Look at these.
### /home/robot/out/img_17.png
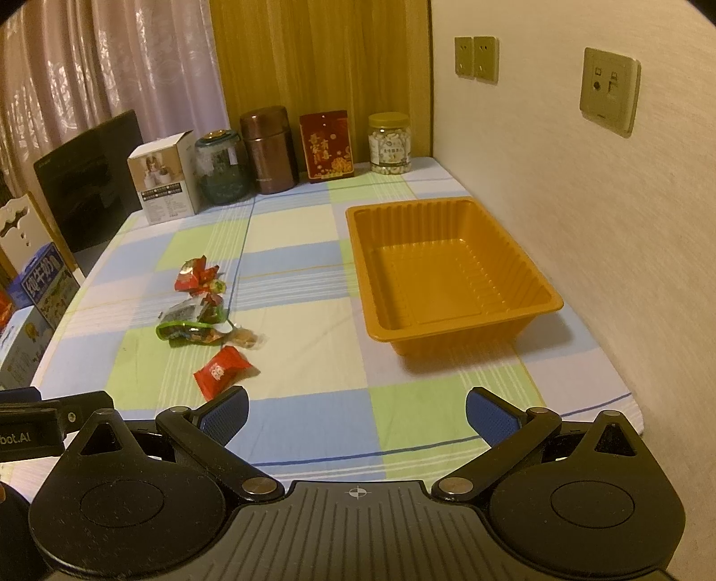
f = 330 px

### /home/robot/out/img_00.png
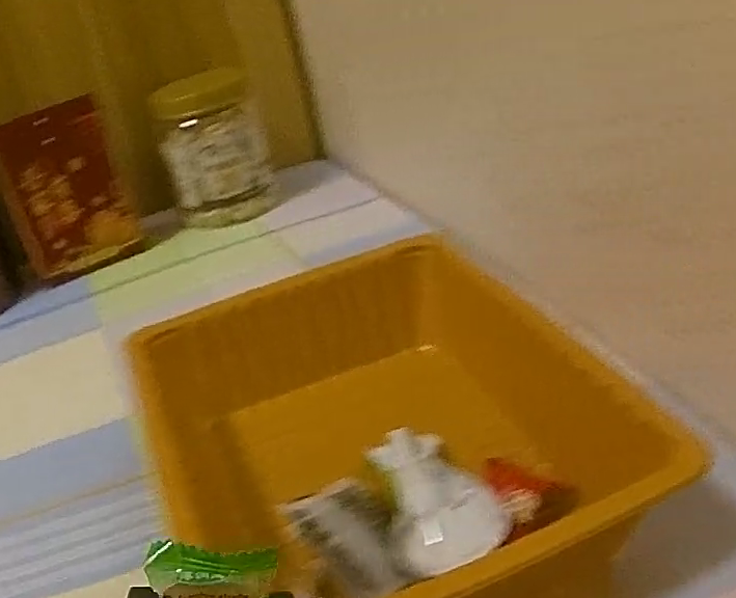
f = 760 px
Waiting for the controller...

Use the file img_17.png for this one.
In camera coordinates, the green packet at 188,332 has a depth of 39.4 centimeters.
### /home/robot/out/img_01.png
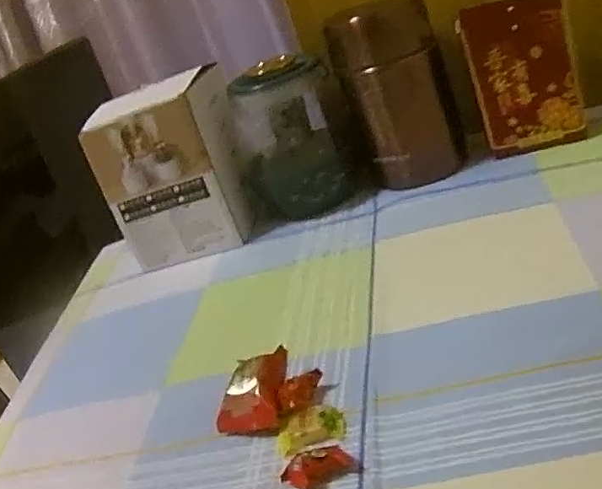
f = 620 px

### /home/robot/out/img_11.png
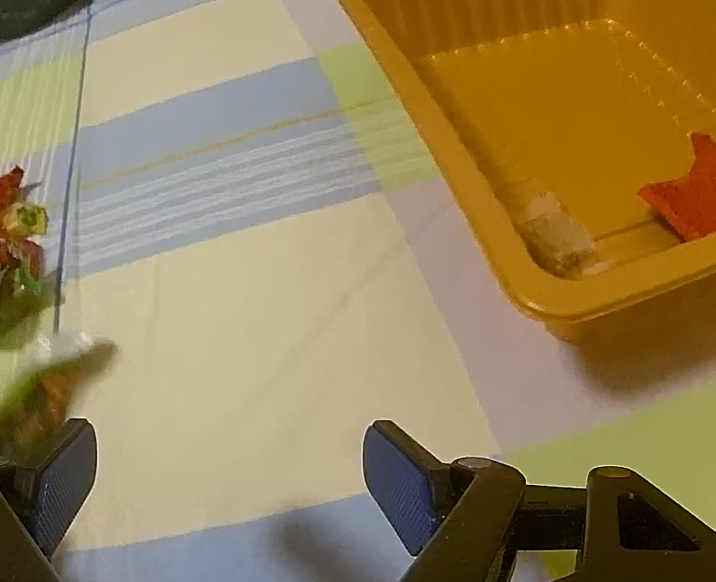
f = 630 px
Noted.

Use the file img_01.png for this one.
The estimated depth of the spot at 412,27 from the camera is 59.8 centimeters.
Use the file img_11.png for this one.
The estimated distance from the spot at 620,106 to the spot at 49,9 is 52.2 centimeters.
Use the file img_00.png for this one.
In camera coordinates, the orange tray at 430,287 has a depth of 49.7 centimeters.
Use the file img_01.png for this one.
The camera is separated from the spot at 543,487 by 28.8 centimeters.
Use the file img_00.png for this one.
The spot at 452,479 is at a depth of 34.8 centimeters.
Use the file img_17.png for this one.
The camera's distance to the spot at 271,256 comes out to 53.5 centimeters.
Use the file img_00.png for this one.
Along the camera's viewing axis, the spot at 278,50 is 80.8 centimeters out.
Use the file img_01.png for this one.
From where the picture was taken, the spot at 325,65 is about 69.0 centimeters away.
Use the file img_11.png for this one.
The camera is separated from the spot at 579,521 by 8.8 centimeters.
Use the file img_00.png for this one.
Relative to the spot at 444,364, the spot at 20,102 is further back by 22.4 centimeters.
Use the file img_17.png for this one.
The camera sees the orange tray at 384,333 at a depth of 30.7 centimeters.
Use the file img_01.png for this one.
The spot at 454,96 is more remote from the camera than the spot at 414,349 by 25.5 centimeters.
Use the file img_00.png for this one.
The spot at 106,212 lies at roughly 69.8 centimeters from the camera.
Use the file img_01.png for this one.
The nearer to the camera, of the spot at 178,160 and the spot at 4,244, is the spot at 178,160.
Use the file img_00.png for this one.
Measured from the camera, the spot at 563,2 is 40.6 centimeters away.
